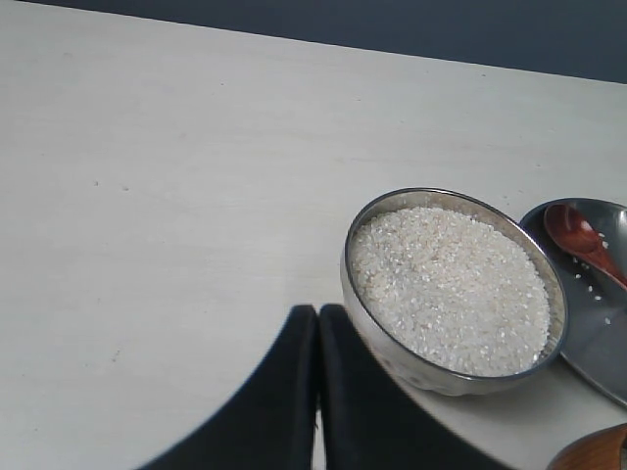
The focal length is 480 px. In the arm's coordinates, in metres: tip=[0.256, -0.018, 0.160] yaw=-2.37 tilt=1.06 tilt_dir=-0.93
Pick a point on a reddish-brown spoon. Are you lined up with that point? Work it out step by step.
Reddish-brown spoon: at (582, 240)
Going straight down, the gripper lands: below the picture
Error right in the picture ≈ 0.260 m
Error up in the picture ≈ 0.184 m
Picture right, in the arm's axes = (cos(yaw), sin(yaw)) = (cos(-2.37), sin(-2.37)) = (-0.717, -0.697)
Picture up, in the arm's axes = (-sin(yaw), cos(yaw)) = (0.697, -0.717)
Move = error right × picture right + error up × picture up = 0.260 × (-0.717, -0.697) + 0.184 × (0.697, -0.717) = (-0.058, -0.313) m
Goal = tip + move = (0.256, -0.018) + (-0.058, -0.313) = (0.198, -0.331) m
Length of the move = √((-0.058)² + (-0.313)²) = 0.318 m
Lined up (within 0.02 m)? 0.318 ≥ 0.02, so no
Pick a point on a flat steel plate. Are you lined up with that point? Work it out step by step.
Flat steel plate: at (599, 323)
Going straight down, the gripper lands: below the picture
Error right in the picture ≈ 0.251 m
Error up in the picture ≈ 0.113 m
Picture right, in the arm's axes = (cos(yaw), sin(yaw)) = (cos(-2.37), sin(-2.37)) = (-0.717, -0.697)
Picture up, in the arm's axes = (-sin(yaw), cos(yaw)) = (0.697, -0.717)
Move = error right × picture right + error up × picture up = 0.251 × (-0.717, -0.697) + 0.113 × (0.697, -0.717) = (-0.101, -0.256) m
Goal = tip + move = (0.256, -0.018) + (-0.101, -0.256) = (0.155, -0.274) m
Length of the move = √((-0.101)² + (-0.256)²) = 0.275 m
Lined up (within 0.02 m)? 0.275 ≥ 0.02, so no
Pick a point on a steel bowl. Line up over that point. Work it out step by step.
Steel bowl: at (453, 290)
Going straight down, the gripper lands: below the picture
Error right in the picture ≈ 0.115 m
Error up in the picture ≈ 0.099 m
Picture right, in the arm's axes = (cos(yaw), sin(yaw)) = (cos(-2.37), sin(-2.37)) = (-0.717, -0.697)
Picture up, in the arm's axes = (-sin(yaw), cos(yaw)) = (0.697, -0.717)
Move = error right × picture right + error up × picture up = 0.115 × (-0.717, -0.697) + 0.099 × (0.697, -0.717) = (-0.013, -0.151) m
Goal = tip + move = (0.256, -0.018) + (-0.013, -0.151) = (0.243, -0.169) m
Length of the move = √((-0.013)² + (-0.151)²) = 0.152 m
Lined up before the move (within 0.02 m)? 0.152 ≥ 0.02, so no
